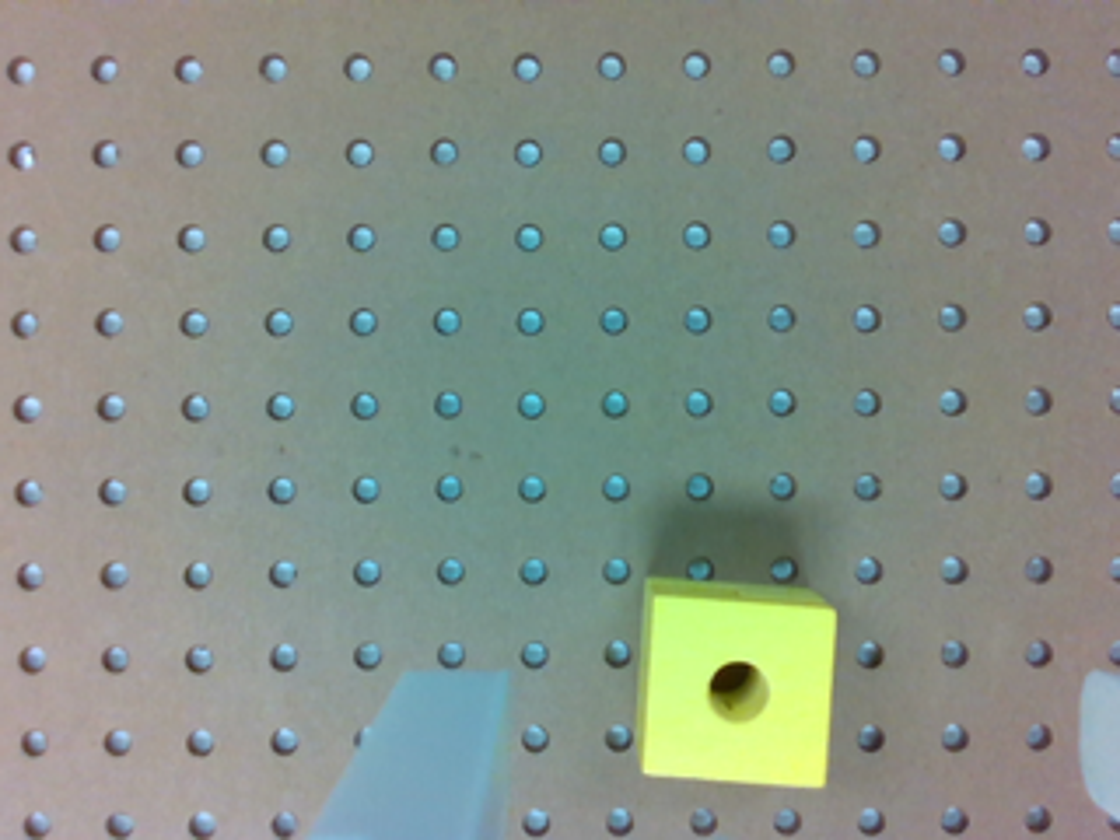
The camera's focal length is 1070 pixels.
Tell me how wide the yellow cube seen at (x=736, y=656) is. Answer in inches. 2.0
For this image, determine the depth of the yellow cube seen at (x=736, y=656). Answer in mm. 294
